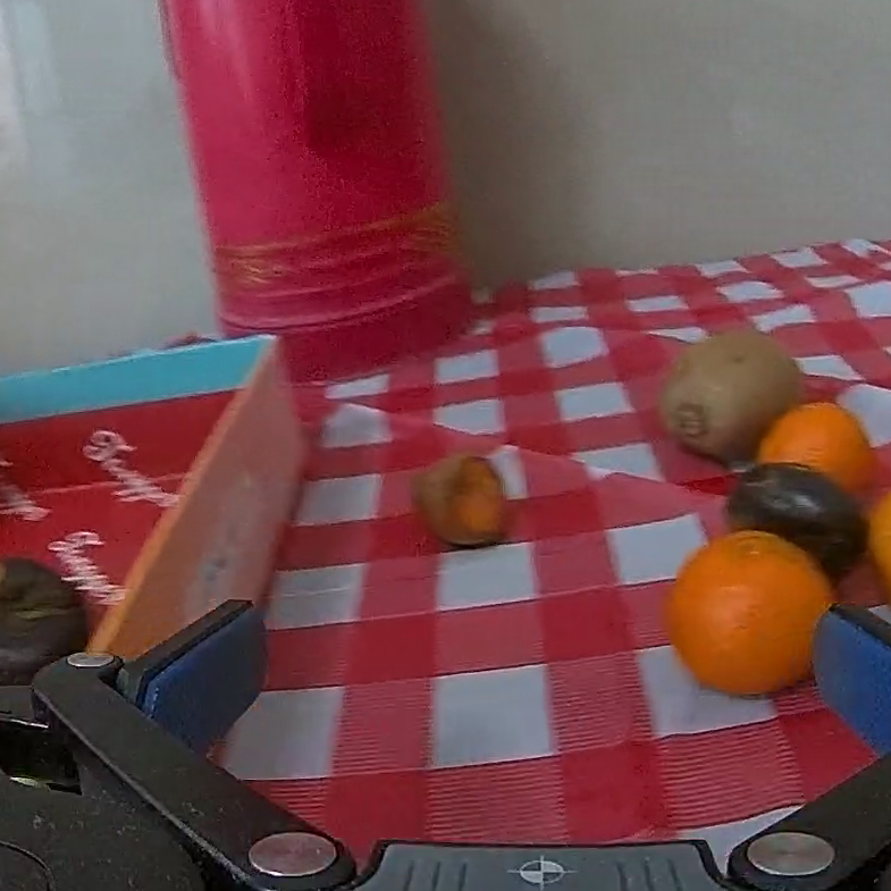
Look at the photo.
Is it true or false that the dark fruit located at 784,499 lies on the side of the small brown fruit located at 457,494 opposite the right?
(A) false (B) true
Answer:
A
If you numbered the small brown fruit located at 457,494 and the dark fruit located at 784,499 from right to left, which would get number 1: the dark fruit located at 784,499 or the small brown fruit located at 457,494?
(A) the dark fruit (B) the small brown fruit
Answer:
A
For someone being photographed and looking back at this camera, is the box located at 148,473 on their right or left?
(A) right (B) left
Answer:
A
